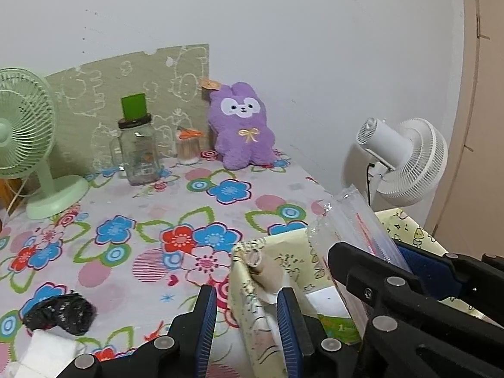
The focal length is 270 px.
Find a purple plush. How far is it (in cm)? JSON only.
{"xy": [243, 125], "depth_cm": 54.2}
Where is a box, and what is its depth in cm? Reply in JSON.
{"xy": [267, 338], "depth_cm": 14.8}
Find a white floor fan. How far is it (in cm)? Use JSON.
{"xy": [401, 161], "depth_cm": 64.6}
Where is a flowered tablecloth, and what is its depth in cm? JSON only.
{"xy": [155, 234], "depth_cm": 39.0}
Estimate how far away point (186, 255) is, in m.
0.352
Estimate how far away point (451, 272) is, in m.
0.088
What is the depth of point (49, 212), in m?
0.442
